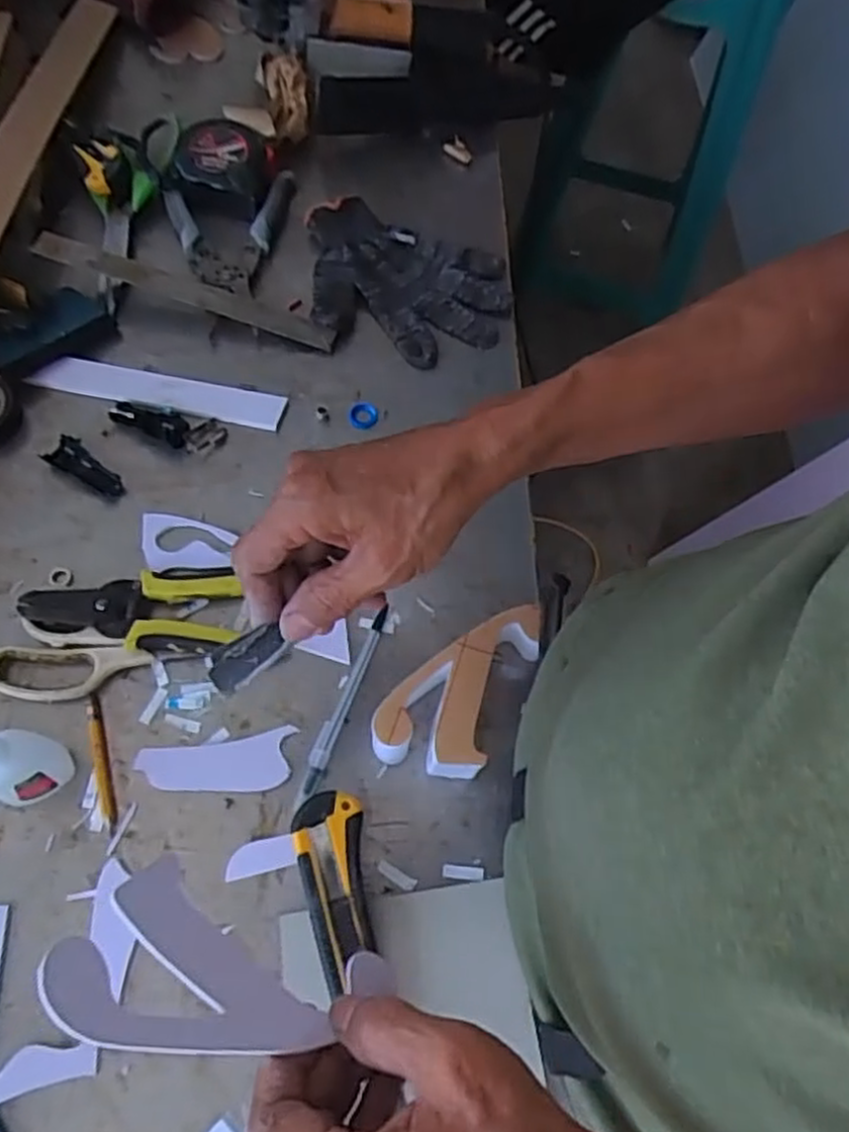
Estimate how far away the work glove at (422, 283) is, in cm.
66.1
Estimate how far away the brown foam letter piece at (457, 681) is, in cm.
49.1
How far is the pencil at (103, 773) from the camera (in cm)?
47.7
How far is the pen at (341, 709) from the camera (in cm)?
50.5
